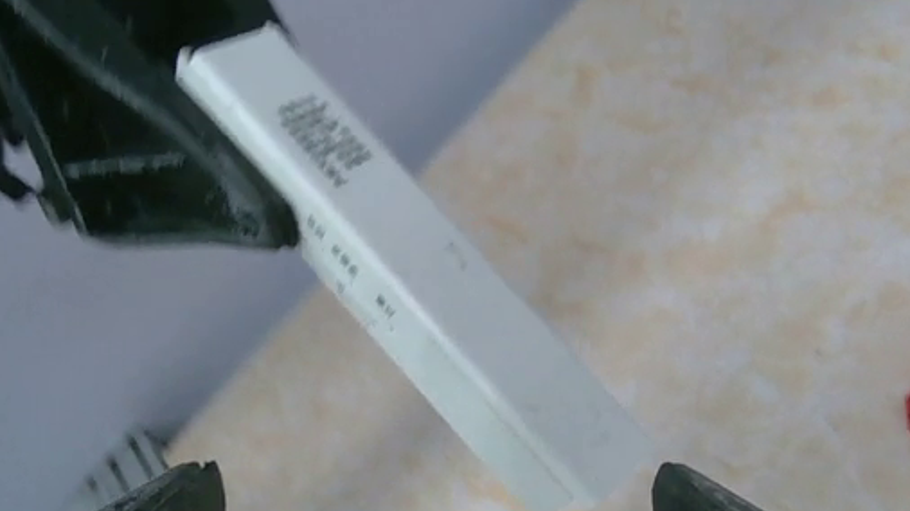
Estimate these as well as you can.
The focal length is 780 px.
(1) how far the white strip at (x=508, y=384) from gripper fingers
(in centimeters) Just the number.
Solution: 5.0
